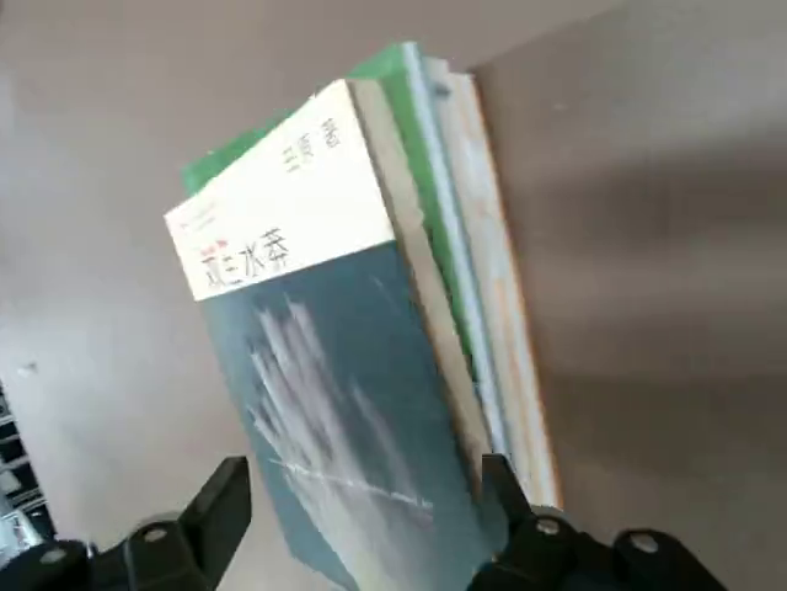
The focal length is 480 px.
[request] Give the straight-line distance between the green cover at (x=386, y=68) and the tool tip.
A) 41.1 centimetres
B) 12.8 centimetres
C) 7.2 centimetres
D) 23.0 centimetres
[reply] B)
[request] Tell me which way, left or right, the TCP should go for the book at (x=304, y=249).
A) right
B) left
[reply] B)
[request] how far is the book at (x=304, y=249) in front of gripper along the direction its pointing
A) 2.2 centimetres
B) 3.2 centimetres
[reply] B)
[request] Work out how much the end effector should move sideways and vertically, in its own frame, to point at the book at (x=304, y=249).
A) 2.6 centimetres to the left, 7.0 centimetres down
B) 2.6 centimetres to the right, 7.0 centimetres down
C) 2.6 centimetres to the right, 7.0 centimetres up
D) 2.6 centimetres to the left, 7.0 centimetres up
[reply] D)
